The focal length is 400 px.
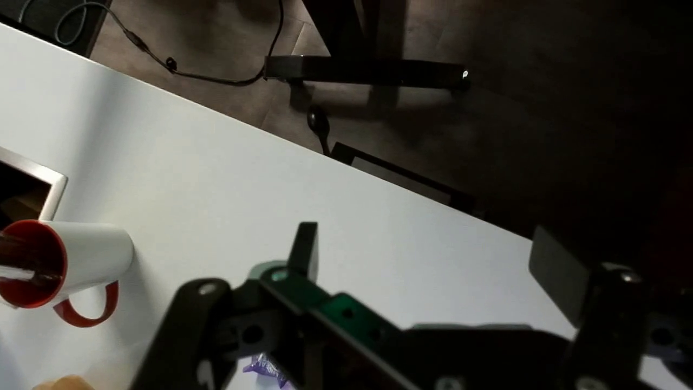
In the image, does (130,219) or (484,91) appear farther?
(484,91)

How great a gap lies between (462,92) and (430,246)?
3.417 ft

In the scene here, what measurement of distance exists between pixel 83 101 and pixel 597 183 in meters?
1.39

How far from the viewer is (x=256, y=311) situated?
11.2cm

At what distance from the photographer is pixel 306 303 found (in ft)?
0.32

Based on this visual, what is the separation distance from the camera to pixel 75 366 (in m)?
0.53

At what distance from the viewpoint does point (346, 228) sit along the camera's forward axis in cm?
47.6

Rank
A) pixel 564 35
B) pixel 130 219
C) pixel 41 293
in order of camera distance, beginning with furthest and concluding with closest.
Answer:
pixel 564 35
pixel 130 219
pixel 41 293

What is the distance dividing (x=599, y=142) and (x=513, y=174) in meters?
0.28

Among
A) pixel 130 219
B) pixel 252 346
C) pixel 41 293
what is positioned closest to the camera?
pixel 252 346

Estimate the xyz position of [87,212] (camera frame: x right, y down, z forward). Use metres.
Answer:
(-0.348, 0.021, 0.531)

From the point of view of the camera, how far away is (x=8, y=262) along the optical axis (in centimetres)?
41.3

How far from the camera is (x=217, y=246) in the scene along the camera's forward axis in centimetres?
50.0

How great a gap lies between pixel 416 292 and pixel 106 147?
444 millimetres

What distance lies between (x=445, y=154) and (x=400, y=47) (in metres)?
0.41

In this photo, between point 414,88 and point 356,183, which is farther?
point 414,88

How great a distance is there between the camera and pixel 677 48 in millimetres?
1267

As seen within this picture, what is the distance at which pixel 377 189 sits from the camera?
475mm

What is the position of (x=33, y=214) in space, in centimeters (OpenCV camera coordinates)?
(-43.1, 2.4, 54.4)

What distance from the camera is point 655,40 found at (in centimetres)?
127.7

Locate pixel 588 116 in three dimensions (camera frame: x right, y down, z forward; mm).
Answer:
(786, -263, 1302)

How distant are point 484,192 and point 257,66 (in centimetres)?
94.3

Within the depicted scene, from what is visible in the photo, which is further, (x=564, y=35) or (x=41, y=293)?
(x=564, y=35)
